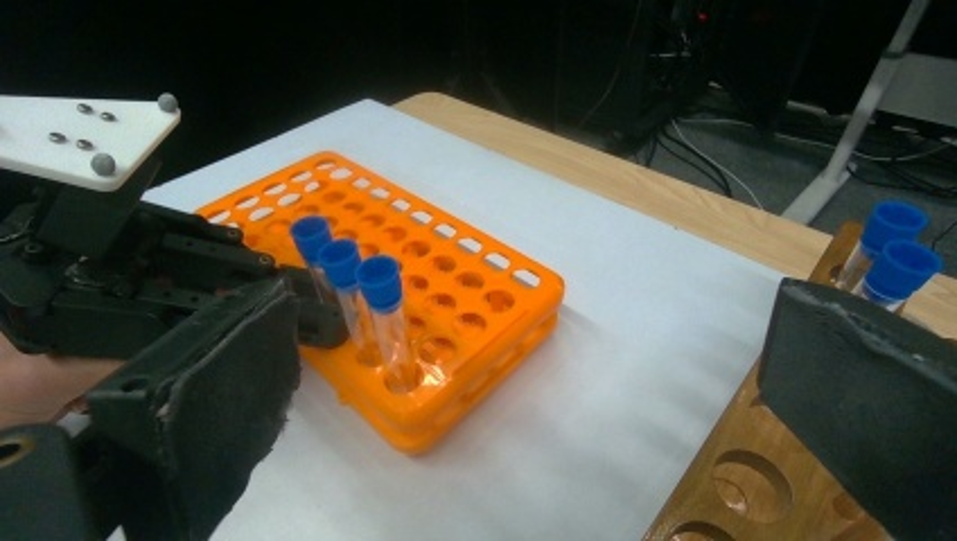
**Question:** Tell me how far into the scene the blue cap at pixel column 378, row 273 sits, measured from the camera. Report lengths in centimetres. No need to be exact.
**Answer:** 19 cm

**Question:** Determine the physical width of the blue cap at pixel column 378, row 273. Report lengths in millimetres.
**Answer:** 14 mm

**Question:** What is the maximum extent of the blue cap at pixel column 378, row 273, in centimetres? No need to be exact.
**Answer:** 2 cm

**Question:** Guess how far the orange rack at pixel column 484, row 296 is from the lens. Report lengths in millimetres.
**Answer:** 269 mm

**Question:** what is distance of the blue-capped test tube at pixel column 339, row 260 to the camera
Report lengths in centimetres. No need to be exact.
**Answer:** 19 cm

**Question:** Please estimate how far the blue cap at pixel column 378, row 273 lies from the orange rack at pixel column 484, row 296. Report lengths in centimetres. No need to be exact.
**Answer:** 9 cm

